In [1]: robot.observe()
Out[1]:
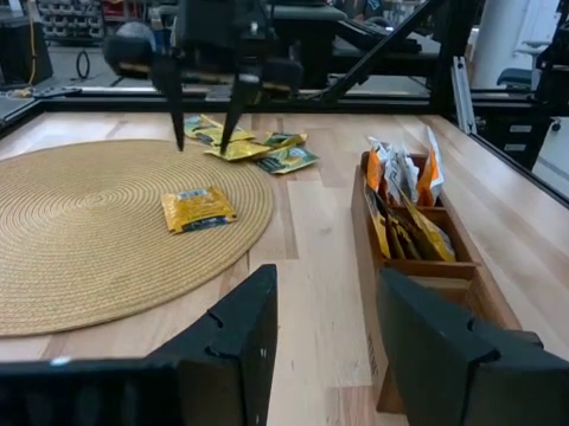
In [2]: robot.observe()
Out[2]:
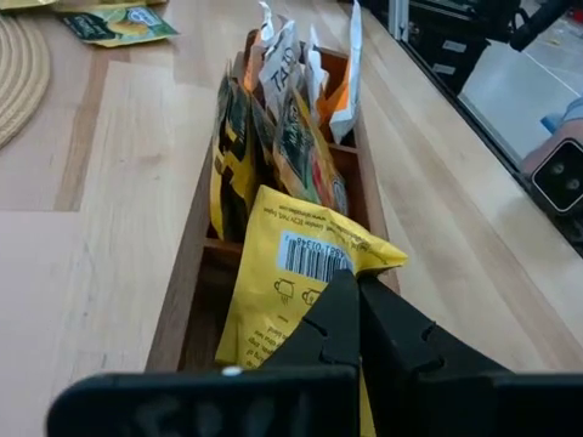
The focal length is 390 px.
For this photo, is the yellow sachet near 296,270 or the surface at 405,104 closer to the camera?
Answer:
The yellow sachet near 296,270
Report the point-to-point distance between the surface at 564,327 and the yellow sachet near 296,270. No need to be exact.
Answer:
Approx. 20cm
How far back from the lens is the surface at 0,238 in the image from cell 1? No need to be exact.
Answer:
Approx. 29cm
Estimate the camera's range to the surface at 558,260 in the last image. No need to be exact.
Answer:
Approx. 26cm
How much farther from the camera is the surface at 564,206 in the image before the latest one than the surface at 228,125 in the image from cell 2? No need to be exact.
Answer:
20cm
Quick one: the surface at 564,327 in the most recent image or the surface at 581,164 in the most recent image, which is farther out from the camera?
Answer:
The surface at 581,164 in the most recent image
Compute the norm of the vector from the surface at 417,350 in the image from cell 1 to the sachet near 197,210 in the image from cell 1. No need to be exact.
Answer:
Approx. 27cm
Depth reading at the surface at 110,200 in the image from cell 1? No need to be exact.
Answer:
Approx. 33cm
